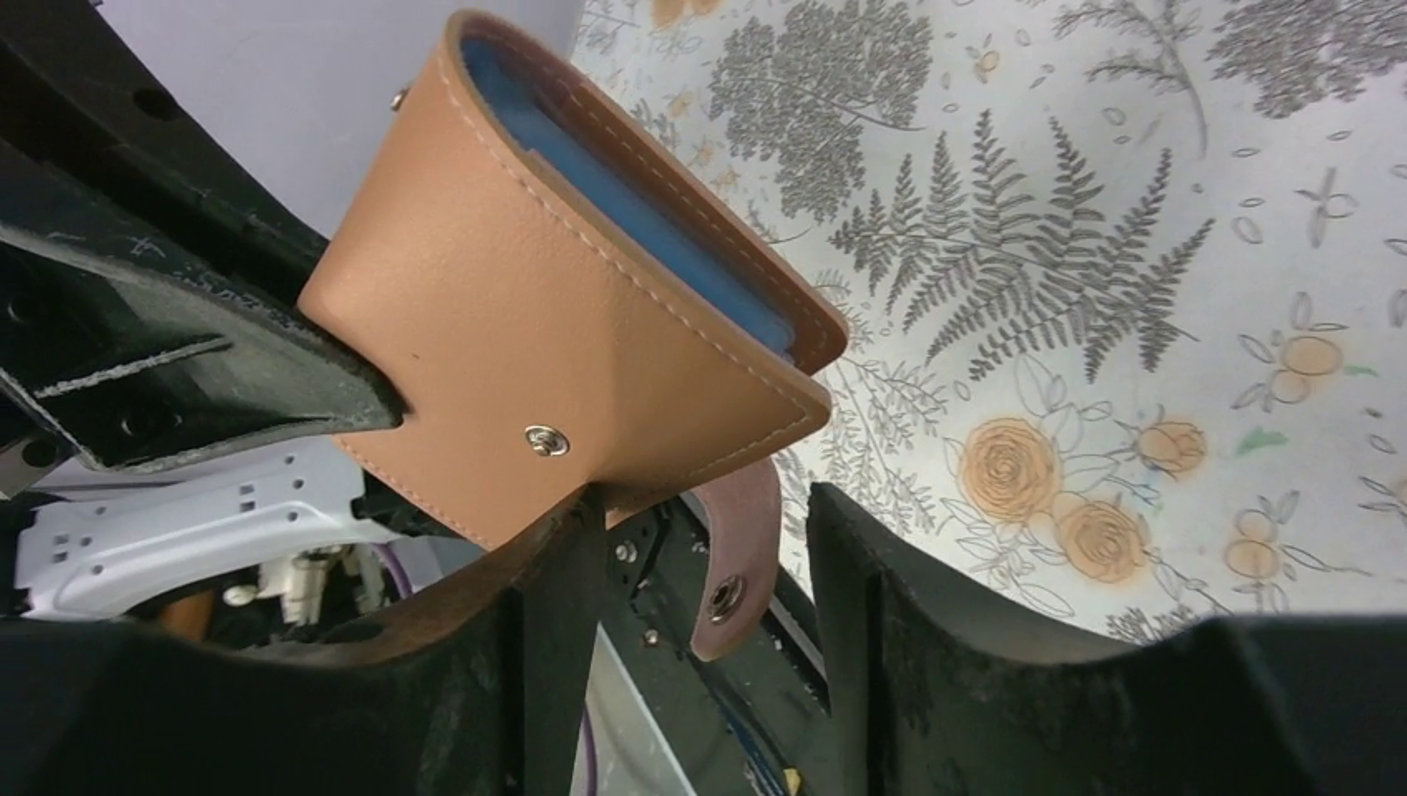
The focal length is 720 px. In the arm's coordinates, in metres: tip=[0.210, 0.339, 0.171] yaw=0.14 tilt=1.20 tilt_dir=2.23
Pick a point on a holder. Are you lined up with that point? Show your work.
Holder: at (548, 315)
Going straight down, the gripper lands at: (1077, 475)
Offset right in the picture: about 0.021 m (measured parallel to the ground, though from here the point appears left of the landing spot)
Offset up in the picture: about 0.029 m
Picture right, in the arm's axes = (cos(yaw), sin(yaw)) = (cos(0.14), sin(0.14)) = (0.990, 0.140)
Picture up, in the arm's axes = (-sin(yaw), cos(yaw)) = (-0.140, 0.990)
Move = offset right * picture right + offset up * picture up = 0.021 * (0.990, 0.140) + 0.029 * (-0.140, 0.990) = (0.017, 0.032) m
New position = tip + move = (0.210, 0.339) + (0.017, 0.032) = (0.227, 0.371) m
Distance to move = sqrt(0.017^2 + 0.032^2) = 0.036 m
Lined up (within 0.02 m)? 0.036 >= 0.02, so no
